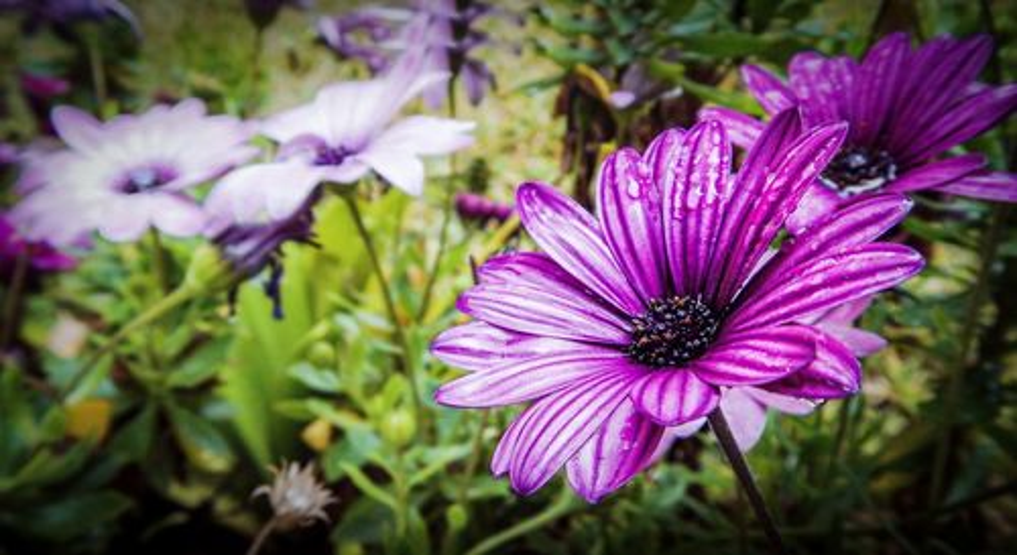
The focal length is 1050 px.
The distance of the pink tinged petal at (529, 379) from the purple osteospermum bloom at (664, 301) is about 26 mm.
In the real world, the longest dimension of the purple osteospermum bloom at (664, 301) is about 62 mm.
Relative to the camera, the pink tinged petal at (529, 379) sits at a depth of 124 mm.
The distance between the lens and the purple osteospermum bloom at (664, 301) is 141 mm.
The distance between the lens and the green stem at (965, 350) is 196 mm.
